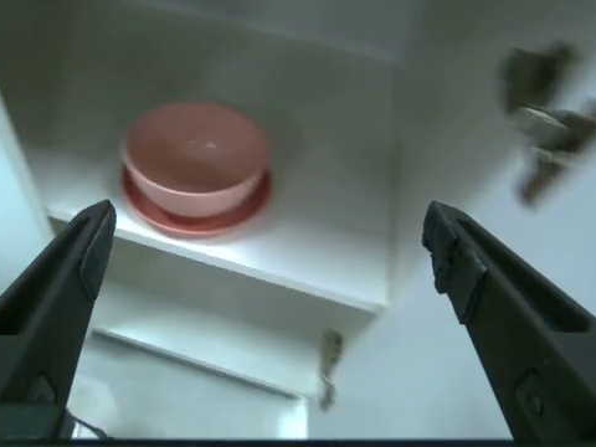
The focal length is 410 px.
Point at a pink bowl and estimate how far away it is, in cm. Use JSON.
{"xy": [194, 155], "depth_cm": 44.0}
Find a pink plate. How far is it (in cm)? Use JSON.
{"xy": [186, 227], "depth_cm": 40.2}
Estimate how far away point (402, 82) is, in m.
0.57
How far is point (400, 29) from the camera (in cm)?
64.9
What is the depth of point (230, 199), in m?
0.38
